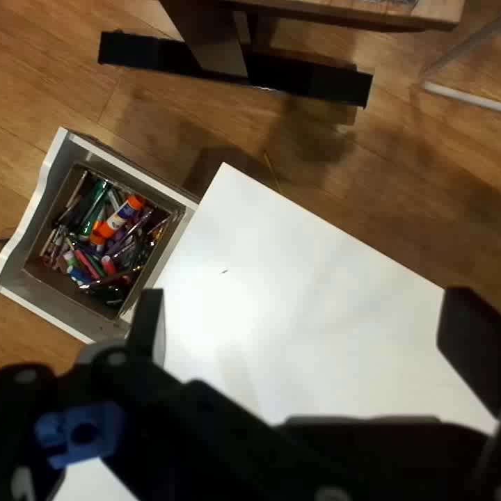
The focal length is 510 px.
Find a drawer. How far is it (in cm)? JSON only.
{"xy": [12, 280], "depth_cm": 94.6}
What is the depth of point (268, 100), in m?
1.272
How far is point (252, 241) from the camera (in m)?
0.579
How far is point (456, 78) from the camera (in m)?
1.207
